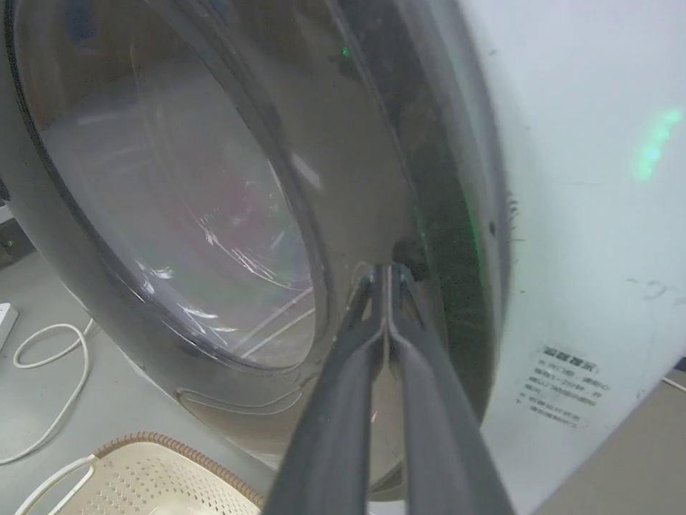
What distance is there between point <7, 274> and point <575, 414> (cm)? Just the number.
Answer:
130.8
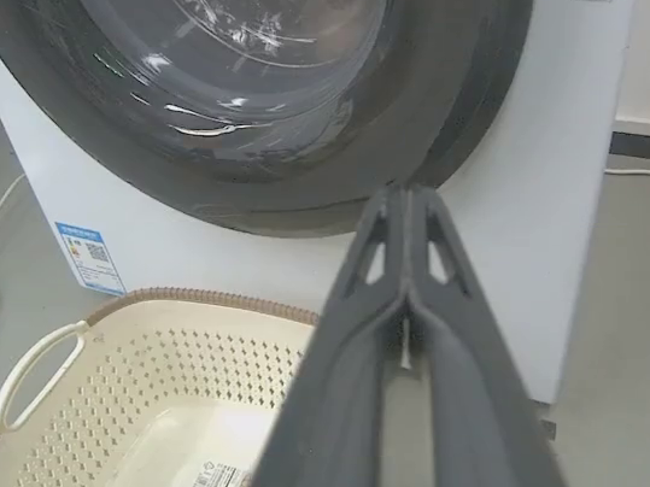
What distance is there between point <257, 215> and point <461, 153> (cm)? Just the number.
Answer:
20.3
